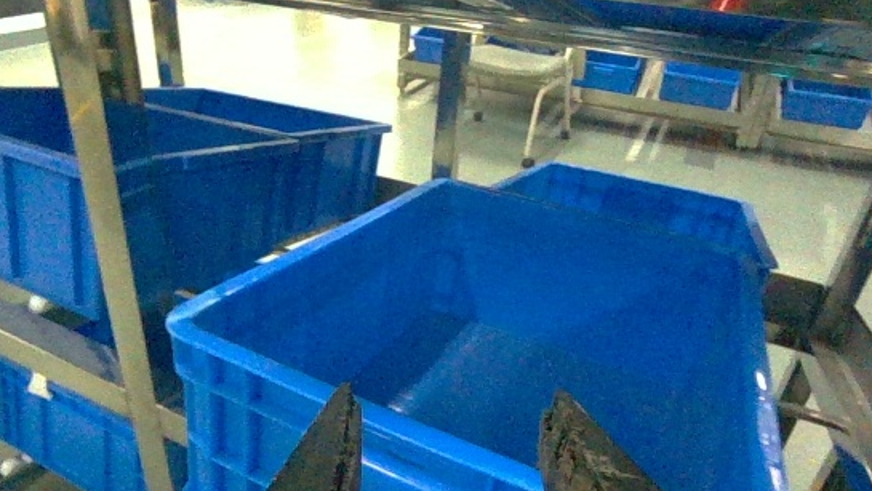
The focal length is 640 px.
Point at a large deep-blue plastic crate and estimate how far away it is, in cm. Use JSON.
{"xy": [464, 303], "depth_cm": 75.9}
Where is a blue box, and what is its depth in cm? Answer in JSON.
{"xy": [340, 147], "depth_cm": 108.9}
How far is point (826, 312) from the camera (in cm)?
97.0
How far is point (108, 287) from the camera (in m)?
0.527
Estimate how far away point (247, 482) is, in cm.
37.5
